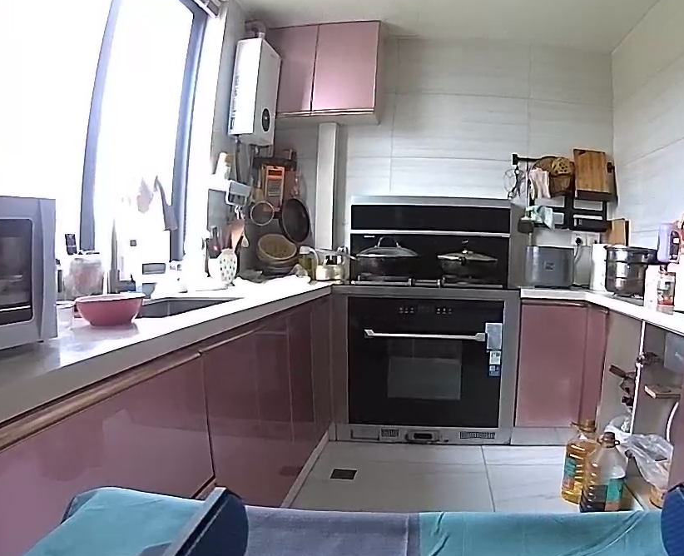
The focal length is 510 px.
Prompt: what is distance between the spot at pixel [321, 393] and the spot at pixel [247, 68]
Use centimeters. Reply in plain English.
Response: distance from the spot at pixel [321, 393] to the spot at pixel [247, 68] is roughly 165.9 cm

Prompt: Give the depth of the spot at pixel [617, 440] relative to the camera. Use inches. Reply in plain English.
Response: From where the picture was taken, the spot at pixel [617, 440] is about 61.6 in away.

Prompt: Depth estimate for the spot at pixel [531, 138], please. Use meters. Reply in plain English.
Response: The spot at pixel [531, 138] has a depth from the camera of 2.791 m.

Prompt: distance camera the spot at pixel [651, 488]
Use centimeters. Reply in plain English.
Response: In this image, the depth of the spot at pixel [651, 488] is roughly 138.9 cm.

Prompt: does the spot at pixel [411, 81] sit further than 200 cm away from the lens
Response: yes

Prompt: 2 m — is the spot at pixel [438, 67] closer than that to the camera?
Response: no

